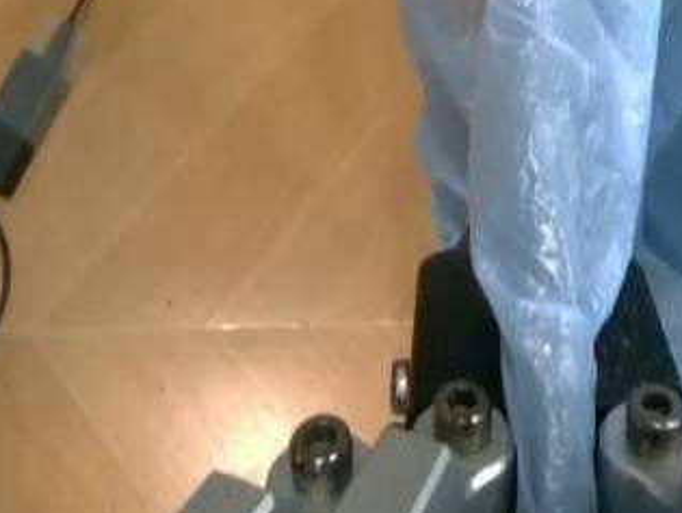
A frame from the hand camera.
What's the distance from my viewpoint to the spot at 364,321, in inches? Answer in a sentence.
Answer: The spot at 364,321 has a depth from the camera of 33in.
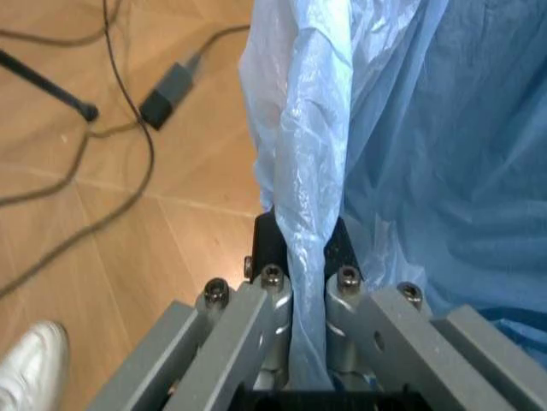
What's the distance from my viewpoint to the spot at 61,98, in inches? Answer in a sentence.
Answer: The spot at 61,98 has a depth from the camera of 22in.
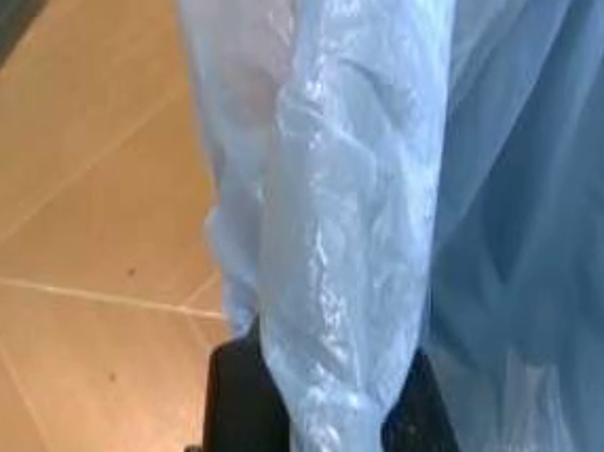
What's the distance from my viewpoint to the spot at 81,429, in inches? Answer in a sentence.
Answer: The spot at 81,429 has a depth from the camera of 21in.
